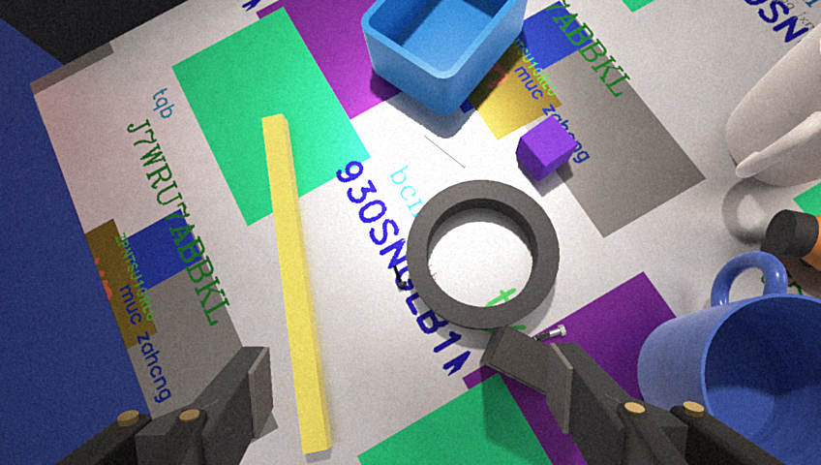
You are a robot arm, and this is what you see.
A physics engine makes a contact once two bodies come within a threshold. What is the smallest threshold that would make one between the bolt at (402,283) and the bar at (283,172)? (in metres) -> 0.063 metres
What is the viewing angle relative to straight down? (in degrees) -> 15°
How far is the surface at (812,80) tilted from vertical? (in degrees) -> 0°
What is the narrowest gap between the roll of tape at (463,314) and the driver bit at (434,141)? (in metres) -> 0.019 metres
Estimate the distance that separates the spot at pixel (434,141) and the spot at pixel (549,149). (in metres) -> 0.088 metres
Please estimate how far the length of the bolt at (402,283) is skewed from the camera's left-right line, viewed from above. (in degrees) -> 68°
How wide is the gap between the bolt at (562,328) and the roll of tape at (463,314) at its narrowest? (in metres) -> 0.014 metres
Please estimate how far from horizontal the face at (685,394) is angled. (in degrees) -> 88°
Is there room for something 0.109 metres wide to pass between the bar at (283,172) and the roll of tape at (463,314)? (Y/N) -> N
